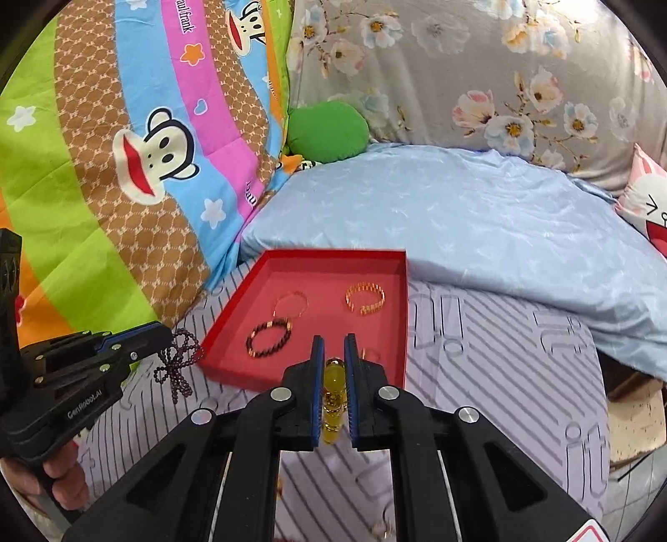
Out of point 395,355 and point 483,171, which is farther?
point 483,171

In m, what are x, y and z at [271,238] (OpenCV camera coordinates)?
(-0.128, -0.084, 0.502)

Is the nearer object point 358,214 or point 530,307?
point 530,307

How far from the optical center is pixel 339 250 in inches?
16.24

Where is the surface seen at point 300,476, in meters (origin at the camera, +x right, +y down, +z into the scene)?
(-0.033, 0.191, 0.196)

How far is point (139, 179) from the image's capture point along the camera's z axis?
0.351 metres

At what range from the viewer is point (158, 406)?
259 millimetres

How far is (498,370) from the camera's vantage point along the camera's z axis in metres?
0.253

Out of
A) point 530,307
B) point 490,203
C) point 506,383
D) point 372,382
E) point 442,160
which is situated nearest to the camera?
point 372,382

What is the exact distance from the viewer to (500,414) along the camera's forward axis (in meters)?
0.210

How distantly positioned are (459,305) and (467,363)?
0.099m

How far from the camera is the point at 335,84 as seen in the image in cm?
88.1

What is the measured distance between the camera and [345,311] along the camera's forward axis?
0.370 m

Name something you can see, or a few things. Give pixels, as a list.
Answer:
- red tray (398, 292)
- dark red bead necklace (177, 363)
- yellow bead bracelet (334, 396)

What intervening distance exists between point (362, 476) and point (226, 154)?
0.634 meters

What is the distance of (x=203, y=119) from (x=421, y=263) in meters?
0.554

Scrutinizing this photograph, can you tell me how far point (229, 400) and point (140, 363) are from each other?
19.5 cm

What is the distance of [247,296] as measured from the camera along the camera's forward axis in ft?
1.278
